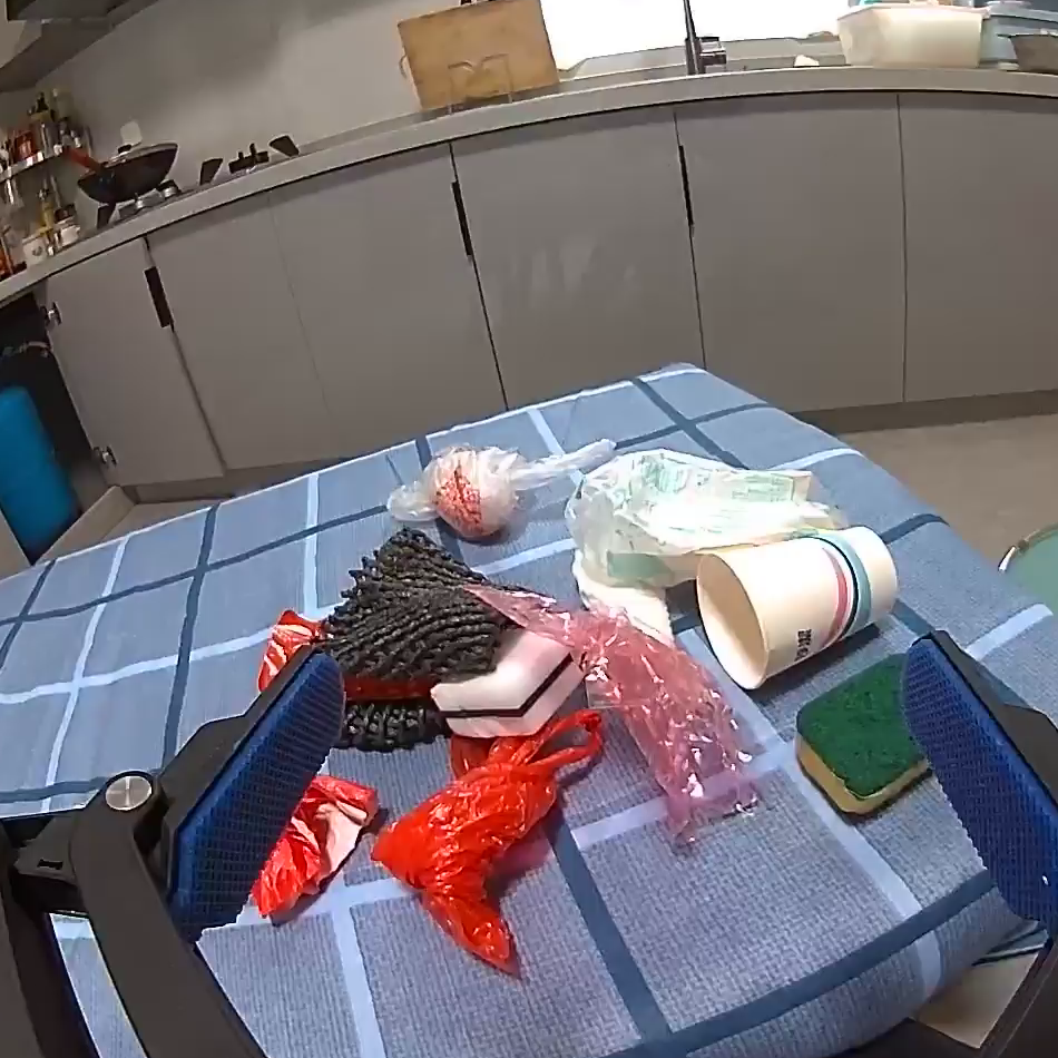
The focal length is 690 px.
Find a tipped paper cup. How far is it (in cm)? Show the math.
Pixel: (792, 600)
Edges: (785, 541), (813, 656)
Size in pixels = sqrt((813 - 785)**2 + (656 - 541)**2) = 118 px
True size ~ 5.6 cm
Depth = focal length * true size / size in pixels = 690 * 5.6 / 118 = 32.7 cm
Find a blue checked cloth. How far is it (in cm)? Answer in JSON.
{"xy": [511, 1002], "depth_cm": 19.1}
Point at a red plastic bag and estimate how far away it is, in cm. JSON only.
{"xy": [469, 834], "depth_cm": 22.0}
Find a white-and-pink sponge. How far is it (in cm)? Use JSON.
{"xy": [507, 688], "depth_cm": 27.8}
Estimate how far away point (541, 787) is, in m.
0.259
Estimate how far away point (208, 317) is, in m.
1.376
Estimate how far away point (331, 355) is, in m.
1.411
